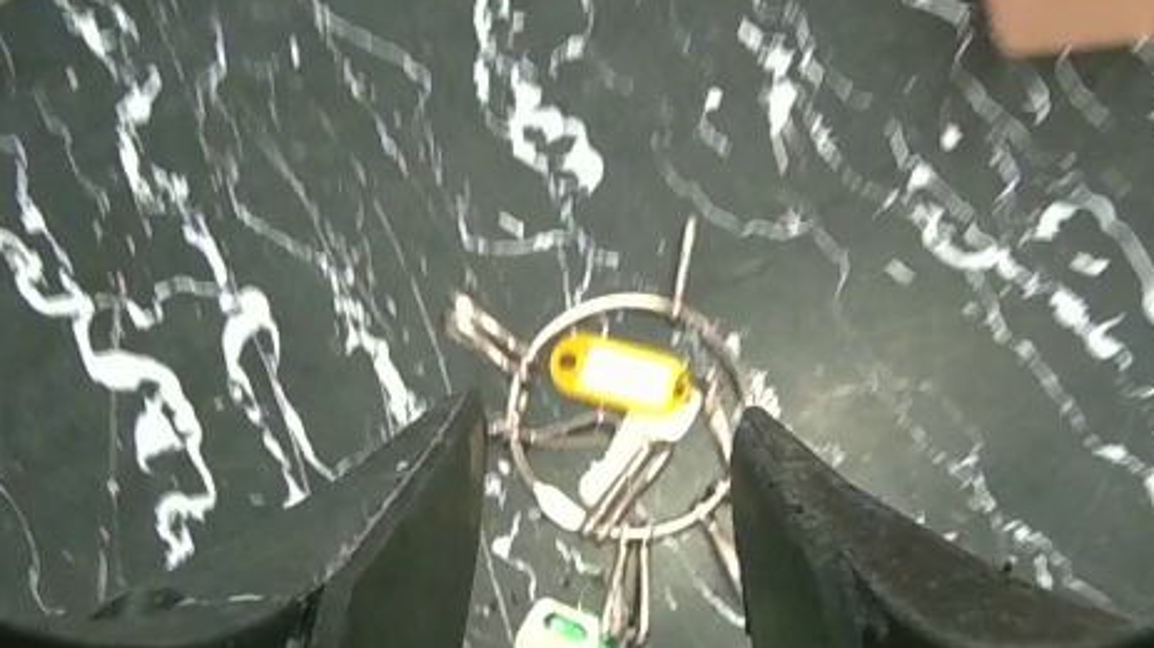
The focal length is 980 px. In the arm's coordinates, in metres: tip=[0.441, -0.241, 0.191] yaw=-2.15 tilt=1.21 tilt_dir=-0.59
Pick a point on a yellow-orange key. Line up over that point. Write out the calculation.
Yellow-orange key: pixel (609, 372)
Spot straight below the gripper: (599, 540)
Error right in the image ~ 0.002 m
Error up in the image ~ 0.057 m
Image right, in the arm's axes = (cos(yaw), sin(yaw)) = (cos(-2.15), sin(-2.15)) = (-0.547, -0.837)
Image up, in the arm's axes = (-sin(yaw), cos(yaw)) = (0.837, -0.547)
Move = error right * image right + error up * image up = 0.002 * (-0.547, -0.837) + 0.057 * (0.837, -0.547) = (0.047, -0.033) m
Goal = tip + move = (0.441, -0.241) + (0.047, -0.033) = (0.488, -0.274) m
Length of the move = sqrt(0.047**2 + (-0.033)**2) = 0.057 m
Lined up before the move (within 0.02 m)? 0.057 >= 0.02, so no
